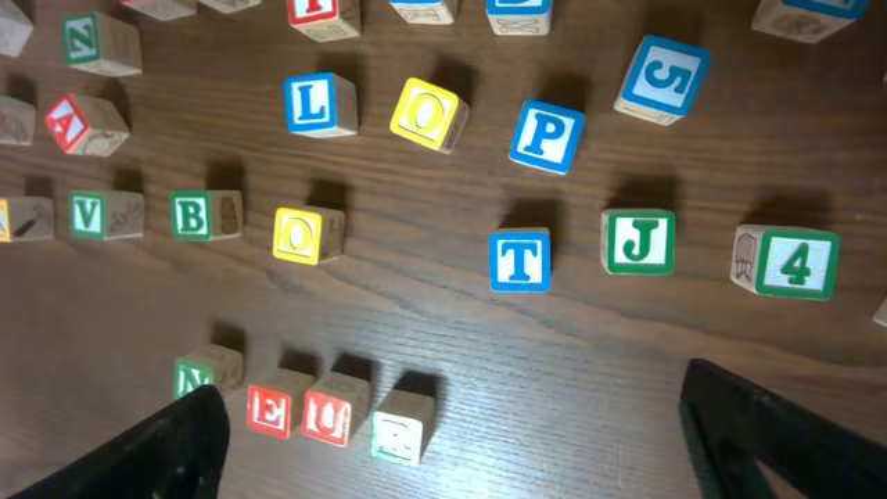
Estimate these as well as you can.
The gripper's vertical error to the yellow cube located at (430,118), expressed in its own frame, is 0.035 metres up.
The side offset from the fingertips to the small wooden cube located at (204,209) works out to 0.144 metres left.
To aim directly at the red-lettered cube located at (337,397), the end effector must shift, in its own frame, down.
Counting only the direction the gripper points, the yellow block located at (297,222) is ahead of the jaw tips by 0.168 metres.
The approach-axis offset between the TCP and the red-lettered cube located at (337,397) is 0.134 metres.
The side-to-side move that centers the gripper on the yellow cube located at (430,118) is 0.006 metres left.
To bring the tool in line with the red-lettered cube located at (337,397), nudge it left.
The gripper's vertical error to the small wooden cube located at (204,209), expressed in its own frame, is 0.021 metres down.
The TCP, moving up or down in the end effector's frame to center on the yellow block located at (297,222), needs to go 0.023 metres down.
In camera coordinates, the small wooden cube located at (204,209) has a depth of 0.273 metres.
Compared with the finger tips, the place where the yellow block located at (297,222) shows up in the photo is higher.
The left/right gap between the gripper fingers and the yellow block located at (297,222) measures 0.082 metres left.
